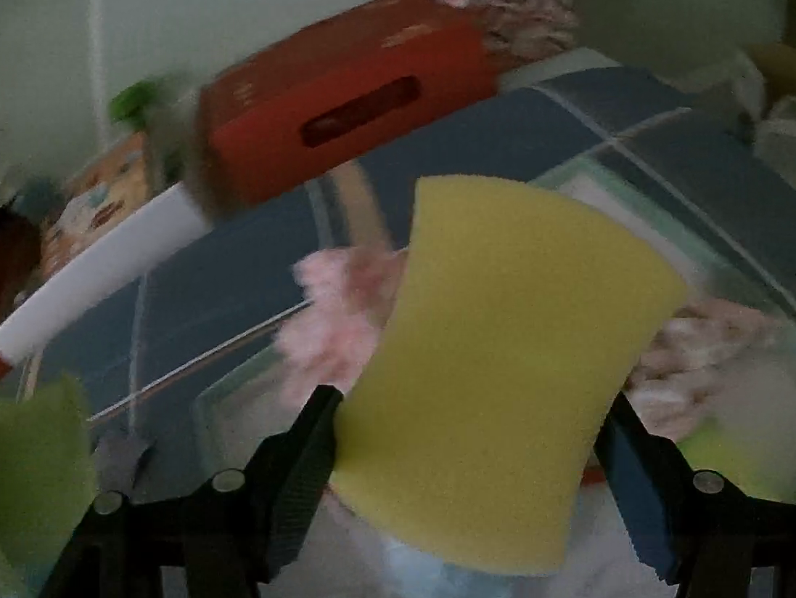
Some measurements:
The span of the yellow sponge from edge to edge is 0.059 m.
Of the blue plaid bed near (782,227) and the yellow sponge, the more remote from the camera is the blue plaid bed.
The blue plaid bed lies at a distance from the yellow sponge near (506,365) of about 0.262 m.
